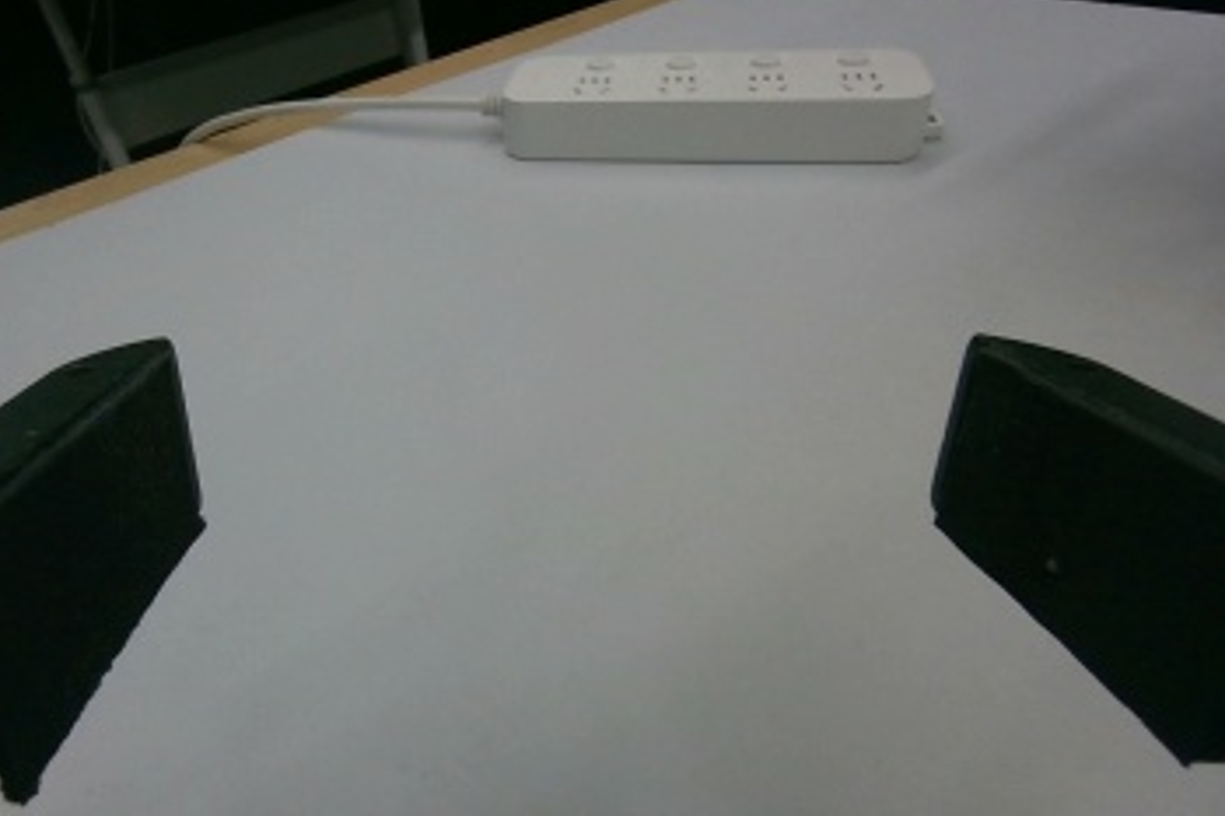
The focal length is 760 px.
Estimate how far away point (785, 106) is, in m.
0.34
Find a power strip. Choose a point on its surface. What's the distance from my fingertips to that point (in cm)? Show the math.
Where the fingertips would meet: at (580, 439), depth ≈ 11.2 cm
Power strip: at (729, 106), depth ≈ 35.0 cm
Forward = object depth - fingertip depth = 35.0 - 11.2 = 23.8 cm
Right of the fingertips ≈ 9.2 cm
Down from the fingertips ≈ -14.0 cm
Distance = √(forward² + right² + down²) = √(23.8² + 9.2² + (-14.0)²) = 29.1 cm
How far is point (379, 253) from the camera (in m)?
0.34
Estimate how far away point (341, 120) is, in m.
0.46
